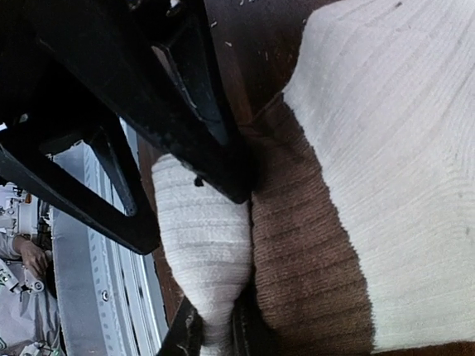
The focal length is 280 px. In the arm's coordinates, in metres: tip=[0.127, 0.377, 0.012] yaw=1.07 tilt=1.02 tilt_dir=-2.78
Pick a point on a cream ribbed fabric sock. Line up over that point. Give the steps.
Cream ribbed fabric sock: pixel (205, 230)
Spot straight below the gripper: (231, 303)
Gap right in the image ≈ 0.008 m, after correcting for the viewing angle (in raw pixels, the point is left of the landing spot)
Gap up in the image ≈ 0.031 m
Image right, in the arm's axes = (cos(yaw), sin(yaw)) = (cos(1.07), sin(1.07)) = (0.480, 0.877)
Image up, in the arm's axes = (-sin(yaw), cos(yaw)) = (-0.877, 0.480)
Move = gap right * image right + gap up * image up = 0.008 * (0.480, 0.877) + 0.031 * (-0.877, 0.480) = (-0.023, 0.022) m
Target = tip + move = (0.127, 0.377) + (-0.023, 0.022) = (0.104, 0.399) m
Distance to move = sqrt((-0.023)^2 + 0.022^2) = 0.032 m
Lined up already (within 0.02 m)? 0.032 >= 0.02, so no
